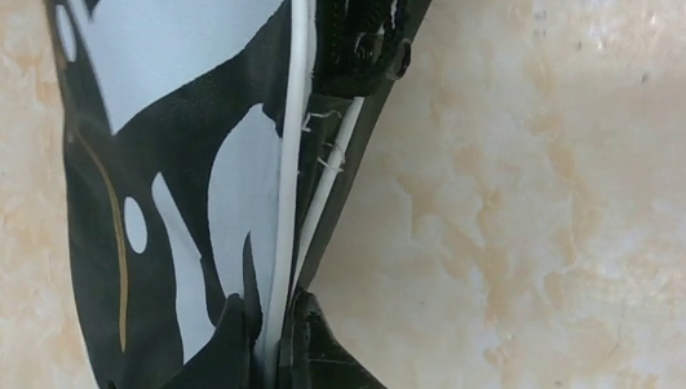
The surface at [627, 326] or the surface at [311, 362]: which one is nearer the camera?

surface at [311, 362]

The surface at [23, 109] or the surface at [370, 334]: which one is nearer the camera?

surface at [370, 334]

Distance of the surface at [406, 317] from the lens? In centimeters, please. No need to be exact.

24

